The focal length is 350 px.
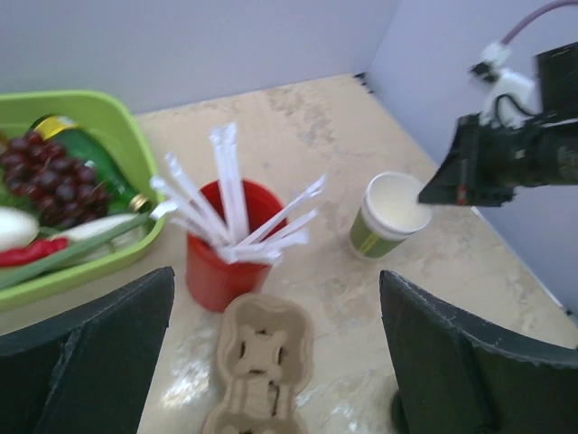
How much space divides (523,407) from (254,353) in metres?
0.377

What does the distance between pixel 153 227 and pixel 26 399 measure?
36.9 cm

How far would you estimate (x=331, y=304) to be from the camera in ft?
1.664

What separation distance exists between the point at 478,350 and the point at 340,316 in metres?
0.444

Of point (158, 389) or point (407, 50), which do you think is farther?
point (407, 50)

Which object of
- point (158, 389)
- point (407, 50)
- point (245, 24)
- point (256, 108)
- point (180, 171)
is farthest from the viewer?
point (407, 50)

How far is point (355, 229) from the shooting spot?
1.665ft

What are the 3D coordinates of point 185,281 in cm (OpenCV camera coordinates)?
(-14.5, 8.2, 46.7)

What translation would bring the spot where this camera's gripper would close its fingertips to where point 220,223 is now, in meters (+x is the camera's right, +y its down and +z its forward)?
(-0.075, -0.020, 0.248)

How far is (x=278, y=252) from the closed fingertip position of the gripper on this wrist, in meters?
0.143

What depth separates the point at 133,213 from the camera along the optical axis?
0.462 meters

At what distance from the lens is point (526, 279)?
63.2cm

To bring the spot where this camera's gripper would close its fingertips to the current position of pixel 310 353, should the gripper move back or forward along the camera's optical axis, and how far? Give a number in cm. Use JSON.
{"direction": "forward", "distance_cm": 23.3}

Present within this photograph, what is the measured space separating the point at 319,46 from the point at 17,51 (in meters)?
0.506

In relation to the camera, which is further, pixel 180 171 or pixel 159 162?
pixel 159 162

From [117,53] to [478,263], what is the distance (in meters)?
0.675

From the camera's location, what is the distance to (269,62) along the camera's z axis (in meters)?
0.677

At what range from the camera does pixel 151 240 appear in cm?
40.5

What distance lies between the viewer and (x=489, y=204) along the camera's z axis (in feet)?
1.269

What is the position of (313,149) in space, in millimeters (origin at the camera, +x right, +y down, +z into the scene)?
(36, -132, 665)

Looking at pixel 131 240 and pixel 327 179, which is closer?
pixel 131 240

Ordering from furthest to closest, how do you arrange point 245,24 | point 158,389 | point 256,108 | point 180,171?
point 256,108 → point 245,24 → point 158,389 → point 180,171

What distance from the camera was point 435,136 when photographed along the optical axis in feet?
2.529

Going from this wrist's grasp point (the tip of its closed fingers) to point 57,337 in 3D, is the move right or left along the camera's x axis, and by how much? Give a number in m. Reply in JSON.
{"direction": "left", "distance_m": 0.044}

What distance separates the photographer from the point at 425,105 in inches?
30.22

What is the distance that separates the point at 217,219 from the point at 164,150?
0.252 m

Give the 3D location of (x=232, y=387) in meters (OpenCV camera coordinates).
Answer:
(-0.061, 0.164, 0.344)
